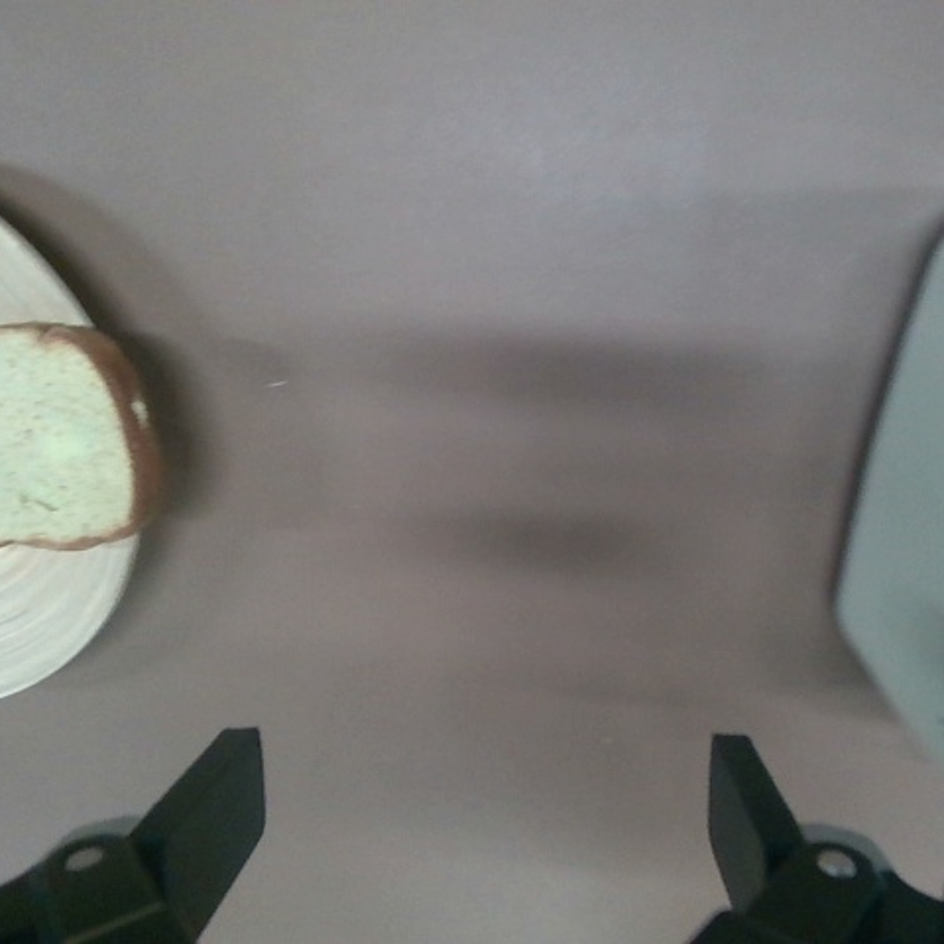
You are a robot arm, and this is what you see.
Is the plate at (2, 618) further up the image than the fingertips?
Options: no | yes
yes
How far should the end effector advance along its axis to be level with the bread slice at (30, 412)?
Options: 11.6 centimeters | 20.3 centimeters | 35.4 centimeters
20.3 centimeters
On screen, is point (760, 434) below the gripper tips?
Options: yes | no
no
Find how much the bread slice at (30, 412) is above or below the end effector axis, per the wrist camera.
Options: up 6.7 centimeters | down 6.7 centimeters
up 6.7 centimeters
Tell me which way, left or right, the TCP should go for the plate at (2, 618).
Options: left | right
left
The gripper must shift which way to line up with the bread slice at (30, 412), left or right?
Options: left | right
left
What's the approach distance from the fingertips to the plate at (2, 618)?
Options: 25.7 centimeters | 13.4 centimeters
25.7 centimeters
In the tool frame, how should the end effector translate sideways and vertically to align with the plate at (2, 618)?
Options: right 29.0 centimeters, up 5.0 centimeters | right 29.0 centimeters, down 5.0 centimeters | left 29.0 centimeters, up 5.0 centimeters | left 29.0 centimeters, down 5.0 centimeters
left 29.0 centimeters, down 5.0 centimeters
